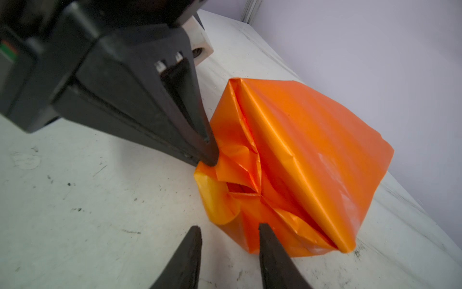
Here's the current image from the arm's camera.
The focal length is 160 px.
<question>Would a 1 in advance of the TCP along its approach vector fall short of the glossy wrapping paper at x=297, y=174? True or false?</question>
<answer>False</answer>
<question>Does reaching the glossy wrapping paper at x=297, y=174 mean moving the hand left or right?</question>
<answer>Right</answer>
<question>How far is the glossy wrapping paper at x=297, y=174 displaced vertically from the end effector's aim, in the end effector frame? A rough figure will do.</question>
<answer>Up: 1 in</answer>
